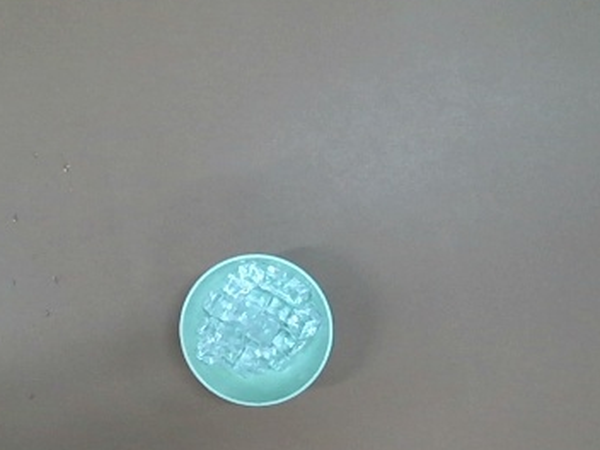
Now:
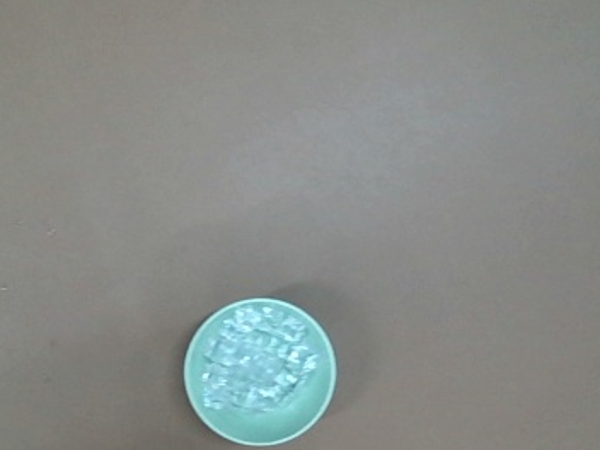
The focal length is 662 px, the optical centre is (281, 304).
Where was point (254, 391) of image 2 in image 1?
[250, 350]
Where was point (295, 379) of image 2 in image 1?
[293, 343]
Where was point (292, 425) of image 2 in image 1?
[284, 388]
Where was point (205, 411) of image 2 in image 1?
[197, 364]
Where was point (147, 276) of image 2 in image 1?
[156, 223]
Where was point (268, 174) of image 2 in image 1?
[288, 131]
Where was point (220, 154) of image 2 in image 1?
[242, 105]
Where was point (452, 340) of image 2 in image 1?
[460, 322]
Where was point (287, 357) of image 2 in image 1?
[287, 319]
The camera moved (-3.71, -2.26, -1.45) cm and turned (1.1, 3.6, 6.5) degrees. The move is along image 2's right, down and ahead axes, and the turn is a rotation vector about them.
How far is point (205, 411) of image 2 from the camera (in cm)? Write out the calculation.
Match in image 1: (197, 364)
Lens distortion: small
Corrected for the turn = (197, 364) rotated by (-1.1, -3.6, -6.5) degrees = (162, 389)
Shift in x = 162 - 205 = -43 px
Pixels from centre = 162 - 281 = -119 px
Depth = (focal length * move right - pixels from centre * move ahead) / shift = (662 * (-3.71) - (-119) * (-1.45)) / (-43) = (-2456.02 - 172.55) / (-43) = -2628.57 / (-43) = 61.1 cm
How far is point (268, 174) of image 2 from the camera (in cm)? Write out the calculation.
Match in image 1: (288, 131)
Lens distortion: small
Corrected for the turn = (288, 131) rotated by (-1.1, -3.6, -6.5) degrees = (228, 147)
Shift in x = 228 - 268 = -40 px
Pixels from centre = 228 - 281 = -53 px
Depth = (focal length * move right - pixels from centre * move ahead) / shift = (662 * (-3.71) - (-53) * (-1.45)) / (-40) = (-2456.02 - 76.85) / (-40) = -2532.87 / (-40) = 63.3 cm
